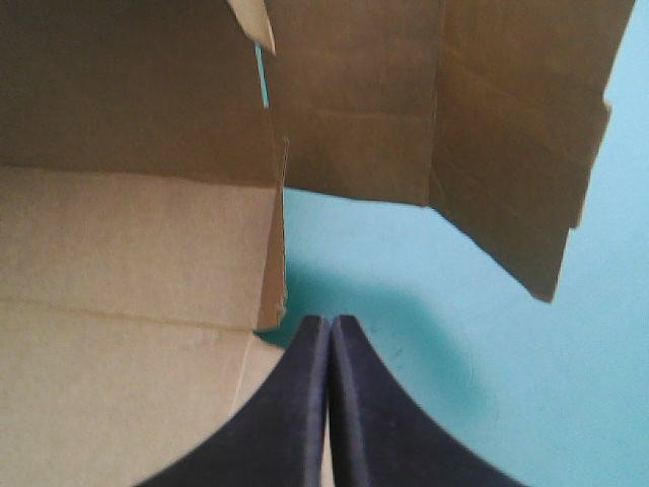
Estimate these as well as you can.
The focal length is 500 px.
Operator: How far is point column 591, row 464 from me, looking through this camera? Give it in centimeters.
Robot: 27.8 cm.
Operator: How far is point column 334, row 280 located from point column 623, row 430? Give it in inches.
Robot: 7.6 in.
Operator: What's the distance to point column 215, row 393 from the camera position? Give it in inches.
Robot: 12.1 in.
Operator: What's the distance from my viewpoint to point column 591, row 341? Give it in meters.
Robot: 0.315 m.
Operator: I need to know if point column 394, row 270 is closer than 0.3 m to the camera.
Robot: No.
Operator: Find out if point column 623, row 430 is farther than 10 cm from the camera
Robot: Yes.
